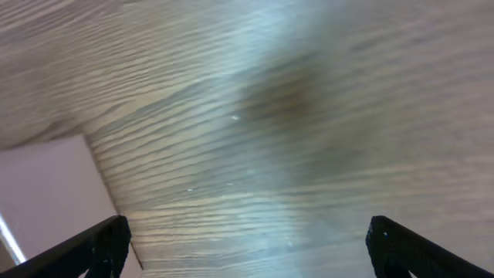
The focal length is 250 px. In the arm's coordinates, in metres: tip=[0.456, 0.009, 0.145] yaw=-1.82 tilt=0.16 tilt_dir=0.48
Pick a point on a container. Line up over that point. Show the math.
Container: pixel (46, 196)
Where the gripper would land: (262, 126)
Gap right in the image: about -0.174 m
Gap up in the image: about -0.049 m
Image right, in the arm's axes = (cos(yaw), sin(yaw)) = (cos(-1.82), sin(-1.82)) = (-0.247, -0.969)
Image up, in the arm's axes = (-sin(yaw), cos(yaw)) = (0.969, -0.247)
Move = gap right * image right + gap up * image up = -0.174 * (-0.247, -0.969) + (-0.049) * (0.969, -0.247) = (-0.005, 0.181) m
Goal = tip + move = (0.456, 0.009) + (-0.005, 0.181) = (0.451, 0.190) m
Distance to move = sqrt((-0.005)^2 + 0.181^2) = 0.181 m
Already lined up (within 0.02 m)? 0.181 >= 0.02, so no
